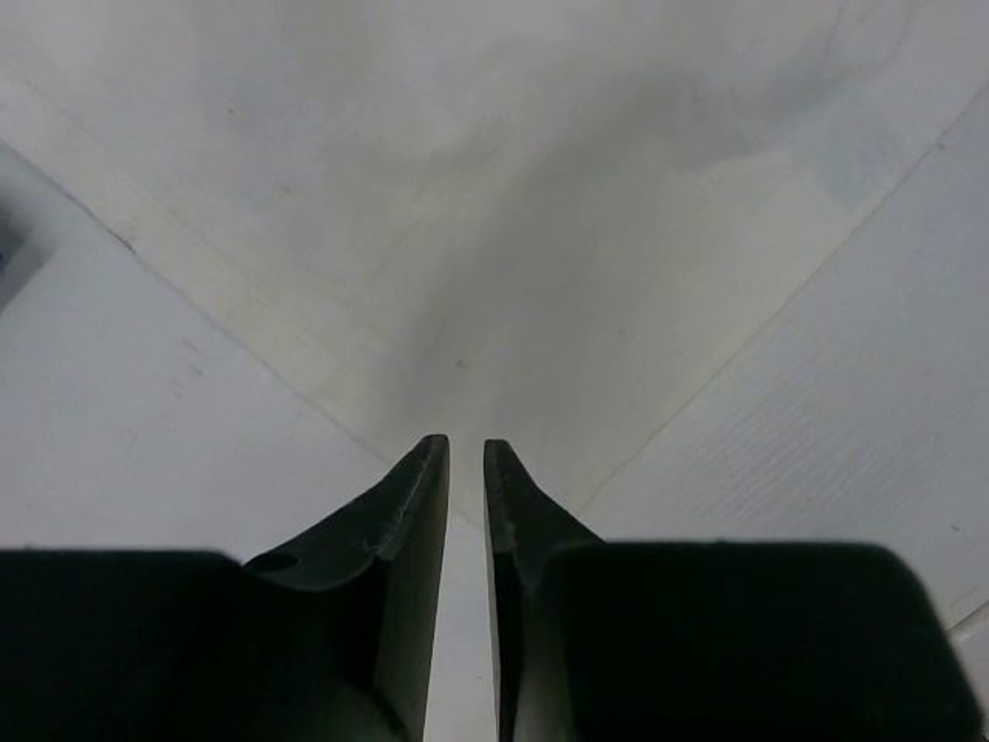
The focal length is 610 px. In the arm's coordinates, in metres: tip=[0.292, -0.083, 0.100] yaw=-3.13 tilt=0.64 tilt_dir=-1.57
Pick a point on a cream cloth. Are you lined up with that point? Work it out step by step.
Cream cloth: at (510, 232)
Going straight down, the gripper lands at: (472, 372)
Offset right in the image ≈ 0.014 m
Offset up in the image ≈ 0.052 m
Image right, in the arm's axes = (cos(yaw), sin(yaw)) = (cos(-3.13), sin(-3.13)) = (-1.000, -0.012)
Image up, in the arm's axes = (-sin(yaw), cos(yaw)) = (0.012, -1.000)
Move = offset right × image right + offset up × image up = 0.014 × (-1.000, -0.012) + 0.052 × (0.012, -1.000) = (-0.013, -0.052) m
Goal = tip + move = (0.292, -0.083) + (-0.013, -0.052) = (0.279, -0.135) m
Length of the move = √((-0.013)² + (-0.052)²) = 0.054 m
Lined up (within 0.02 m)? 0.054 ≥ 0.02, so no
